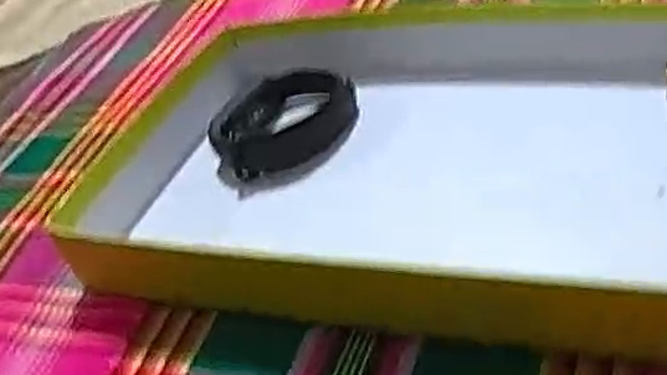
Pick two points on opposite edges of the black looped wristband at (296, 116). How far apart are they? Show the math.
Actual size ~ 6.4 cm
Endpoints: (219, 155), (353, 88)
Apparent size = sqrt((353 - 219)**2 + (155 - 88)**2) = 150 px
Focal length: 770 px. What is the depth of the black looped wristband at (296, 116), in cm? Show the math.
Depth = focal length * actual size / apparent size = 770 * 6.4 / 150 = 32.9 cm
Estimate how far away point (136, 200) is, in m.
0.315
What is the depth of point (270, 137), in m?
0.306
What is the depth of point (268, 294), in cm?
24.3
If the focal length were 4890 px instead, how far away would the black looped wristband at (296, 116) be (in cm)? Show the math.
Depth = focal length * actual size / apparent size = 4890 * 6.4 / 150 = 208.6 cm
